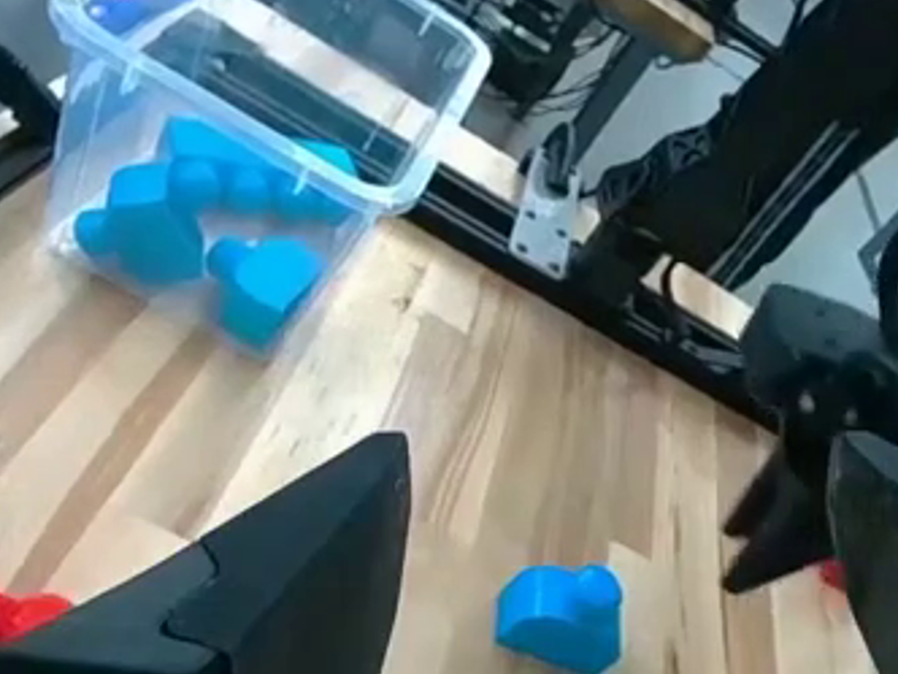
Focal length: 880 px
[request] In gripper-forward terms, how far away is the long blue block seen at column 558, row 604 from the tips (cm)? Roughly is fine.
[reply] Estimated 28 cm.
